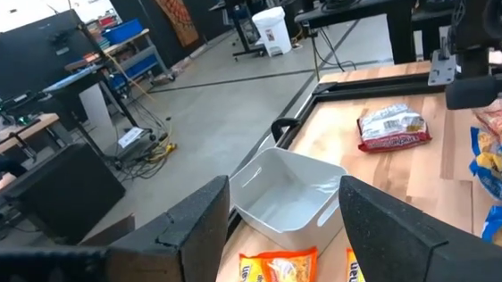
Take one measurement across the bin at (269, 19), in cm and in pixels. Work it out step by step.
Real size: about 43.9 cm
Edge pixels: (260, 36), (286, 28)
Size in pixels = sqrt((286 - 260)^2 + (36 - 28)^2) = 27 px
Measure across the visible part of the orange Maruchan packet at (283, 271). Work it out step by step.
Real size: about 10.6 cm
Edge pixels: (240, 271), (315, 271)
Size in pixels = 315 - 240 = 75 px
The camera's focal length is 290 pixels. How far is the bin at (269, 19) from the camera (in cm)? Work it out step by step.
Depth = focal length * real size / size in pixels = 290 * 43.9 / 27 = 471.5 cm
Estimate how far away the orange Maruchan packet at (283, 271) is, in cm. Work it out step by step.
Depth = focal length * real size / size in pixels = 290 * 10.6 / 75 = 41.0 cm
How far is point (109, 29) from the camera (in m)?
4.685
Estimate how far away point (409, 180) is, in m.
0.485
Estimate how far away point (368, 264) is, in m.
0.083
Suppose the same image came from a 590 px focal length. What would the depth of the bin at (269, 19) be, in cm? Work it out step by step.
Depth = focal length * real size / size in pixels = 590 * 43.9 / 27 = 959.3 cm
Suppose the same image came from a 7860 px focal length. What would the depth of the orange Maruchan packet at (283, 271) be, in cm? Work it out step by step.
Depth = focal length * real size / size in pixels = 7860 * 10.6 / 75 = 1110.9 cm
